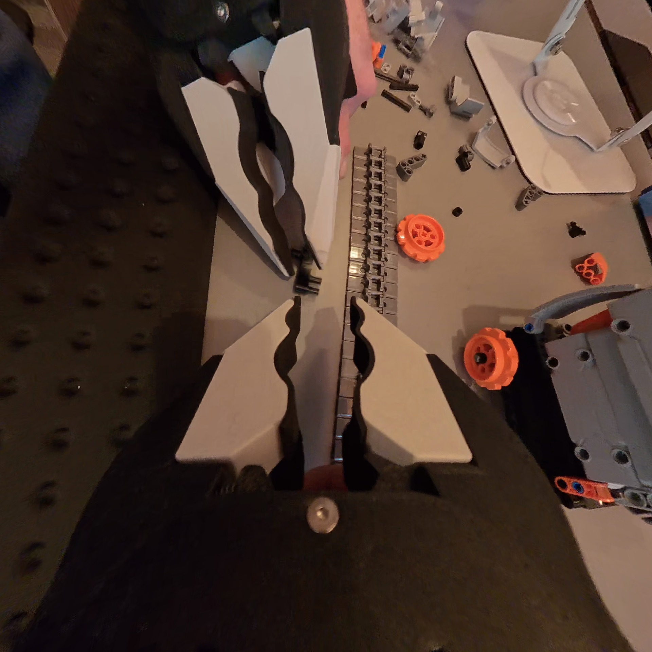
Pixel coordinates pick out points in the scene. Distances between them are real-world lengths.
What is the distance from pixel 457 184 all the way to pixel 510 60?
0.720 feet

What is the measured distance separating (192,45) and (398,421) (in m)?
0.177

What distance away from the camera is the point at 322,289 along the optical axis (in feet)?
0.624

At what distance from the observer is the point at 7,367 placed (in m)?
0.121

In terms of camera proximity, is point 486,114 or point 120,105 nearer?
point 120,105

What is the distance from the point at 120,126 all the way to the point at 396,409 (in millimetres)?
222

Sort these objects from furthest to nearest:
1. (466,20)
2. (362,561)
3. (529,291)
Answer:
(466,20) → (529,291) → (362,561)

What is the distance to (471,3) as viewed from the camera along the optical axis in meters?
0.346

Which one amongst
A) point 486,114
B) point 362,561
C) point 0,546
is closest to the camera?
point 362,561

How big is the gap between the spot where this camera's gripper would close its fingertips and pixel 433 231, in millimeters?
119

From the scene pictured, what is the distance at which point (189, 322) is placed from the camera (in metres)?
0.150

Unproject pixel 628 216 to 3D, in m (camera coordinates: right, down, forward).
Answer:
(0.329, -0.119, 0.298)

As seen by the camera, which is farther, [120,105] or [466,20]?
[466,20]

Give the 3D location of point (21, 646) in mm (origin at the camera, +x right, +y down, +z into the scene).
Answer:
(-43, 45, 39)

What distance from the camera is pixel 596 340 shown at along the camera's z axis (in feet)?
0.451

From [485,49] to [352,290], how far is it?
1.181 ft

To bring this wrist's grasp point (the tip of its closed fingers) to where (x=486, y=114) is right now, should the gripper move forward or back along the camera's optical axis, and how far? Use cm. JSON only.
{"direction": "forward", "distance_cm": 13.7}

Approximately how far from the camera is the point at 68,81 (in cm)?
16.5

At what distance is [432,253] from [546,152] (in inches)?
8.46

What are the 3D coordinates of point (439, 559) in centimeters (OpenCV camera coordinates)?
(1.8, 3.8, 4.4)

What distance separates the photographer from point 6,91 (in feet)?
0.516

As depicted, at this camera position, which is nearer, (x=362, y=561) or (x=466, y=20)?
(x=362, y=561)

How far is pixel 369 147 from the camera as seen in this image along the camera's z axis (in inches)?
9.01

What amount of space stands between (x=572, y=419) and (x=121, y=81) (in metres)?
0.334

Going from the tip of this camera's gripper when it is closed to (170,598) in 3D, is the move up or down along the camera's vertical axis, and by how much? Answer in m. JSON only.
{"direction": "down", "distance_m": 0.055}

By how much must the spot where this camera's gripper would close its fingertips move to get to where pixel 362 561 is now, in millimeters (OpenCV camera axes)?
(5, 53, -108)

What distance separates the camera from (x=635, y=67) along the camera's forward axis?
0.407m
